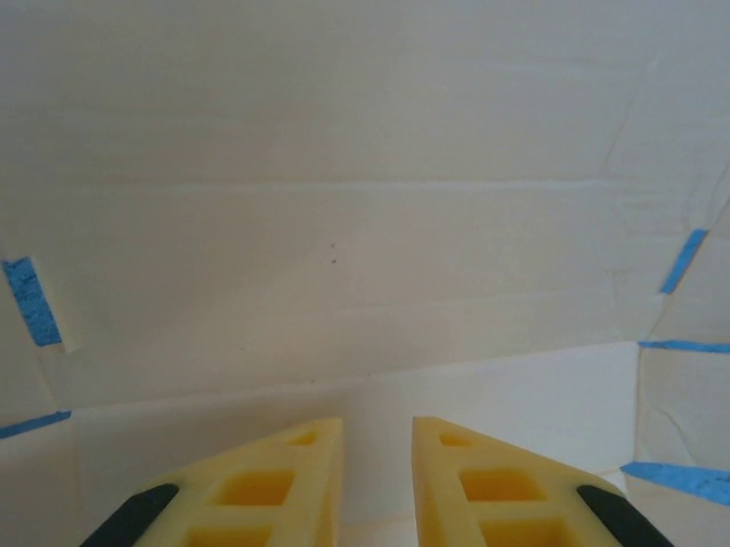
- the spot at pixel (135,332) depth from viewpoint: 8.5 centimeters
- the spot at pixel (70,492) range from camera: 9.0 centimeters
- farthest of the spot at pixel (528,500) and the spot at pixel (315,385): the spot at pixel (315,385)
